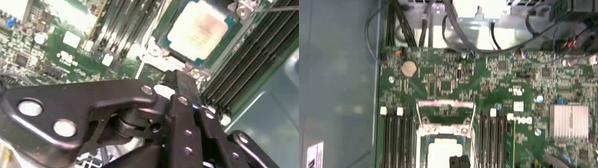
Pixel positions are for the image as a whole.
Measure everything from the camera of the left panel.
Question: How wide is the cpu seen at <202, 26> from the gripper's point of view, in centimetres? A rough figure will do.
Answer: 4 centimetres

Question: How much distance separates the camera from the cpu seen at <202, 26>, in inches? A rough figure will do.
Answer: 8 inches

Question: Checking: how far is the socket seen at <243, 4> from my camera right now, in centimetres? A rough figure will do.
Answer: 21 centimetres

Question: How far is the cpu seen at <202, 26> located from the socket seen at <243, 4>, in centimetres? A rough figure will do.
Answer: 4 centimetres

